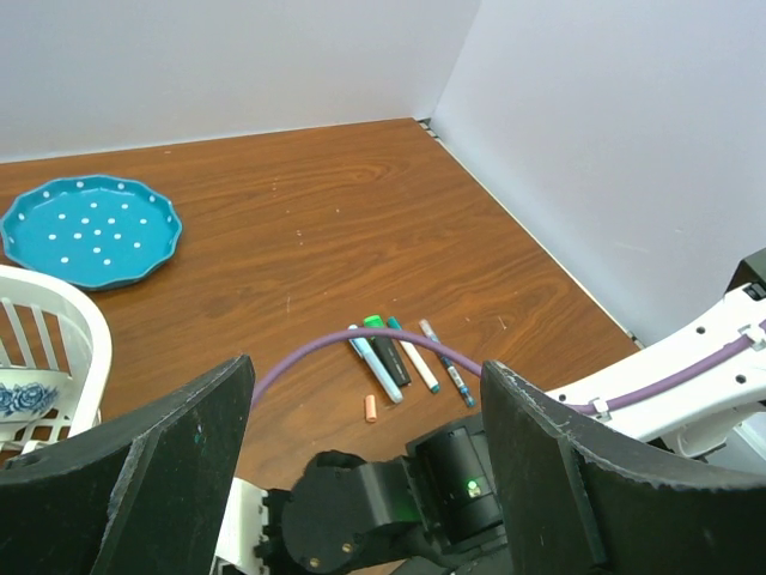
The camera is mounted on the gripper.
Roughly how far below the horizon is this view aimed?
approximately 47°

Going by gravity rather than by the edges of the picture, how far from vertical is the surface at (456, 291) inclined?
approximately 90°

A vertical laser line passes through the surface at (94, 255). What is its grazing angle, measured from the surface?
approximately 89°

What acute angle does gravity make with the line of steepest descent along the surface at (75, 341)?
approximately 8°

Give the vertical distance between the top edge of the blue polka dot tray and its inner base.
approximately 1.5 cm

